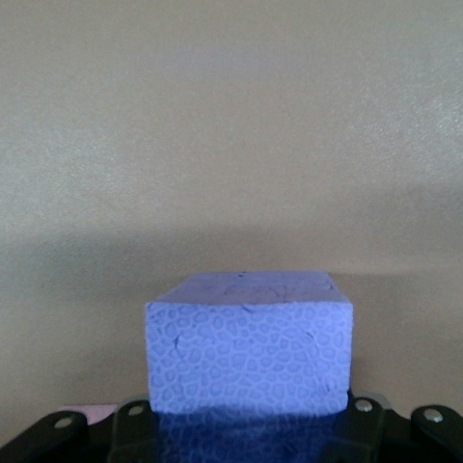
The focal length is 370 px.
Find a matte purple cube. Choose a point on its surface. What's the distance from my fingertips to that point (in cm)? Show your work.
Where the fingertips would meet: pixel (259, 368), depth ~ 16.4 cm
Matte purple cube: pixel (253, 344), depth ~ 10.7 cm
Ahead = object depth - fingertip depth = 10.7 - 16.4 = -5.7 cm
Right of the fingertips ~ 0.2 cm
Down from the fingertips ~ -2.8 cm
Total distance = sqrt(ahead**2 + right**2 + down**2) = sqrt((-5.7)**2 + 0.2**2 + (-2.8)**2) = 6.4 cm
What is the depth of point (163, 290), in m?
0.170
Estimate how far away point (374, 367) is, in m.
0.168
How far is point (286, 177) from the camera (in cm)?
16.1
